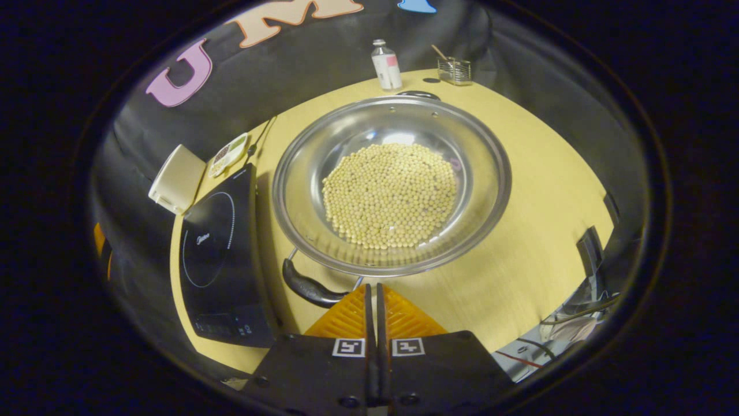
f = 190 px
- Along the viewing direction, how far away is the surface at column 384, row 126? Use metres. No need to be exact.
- Maybe 0.25 metres.
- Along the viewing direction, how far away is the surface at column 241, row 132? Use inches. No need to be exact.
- 18 inches.
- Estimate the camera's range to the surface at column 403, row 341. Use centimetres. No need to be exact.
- About 6 centimetres from the camera.
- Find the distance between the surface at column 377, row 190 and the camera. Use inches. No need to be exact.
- I'd say 9 inches.
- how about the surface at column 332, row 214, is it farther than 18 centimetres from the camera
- Yep
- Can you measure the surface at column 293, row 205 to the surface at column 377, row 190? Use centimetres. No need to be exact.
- Best guess: 11 centimetres.
